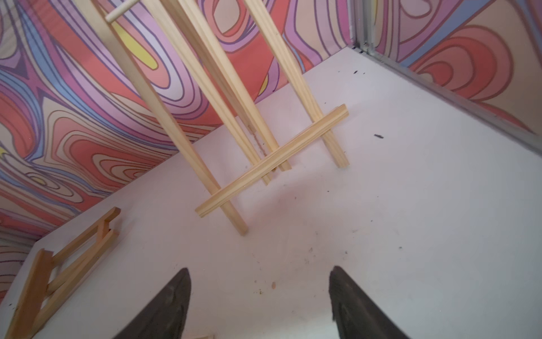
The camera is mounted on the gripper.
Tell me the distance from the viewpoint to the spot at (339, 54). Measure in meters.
0.451
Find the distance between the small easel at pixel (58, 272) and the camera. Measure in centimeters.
48.1
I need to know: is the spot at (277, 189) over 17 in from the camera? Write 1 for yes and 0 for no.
0
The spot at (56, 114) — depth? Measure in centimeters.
45.0
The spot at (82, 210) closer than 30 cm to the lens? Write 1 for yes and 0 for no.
0
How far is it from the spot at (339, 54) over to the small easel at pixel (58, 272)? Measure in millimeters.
862
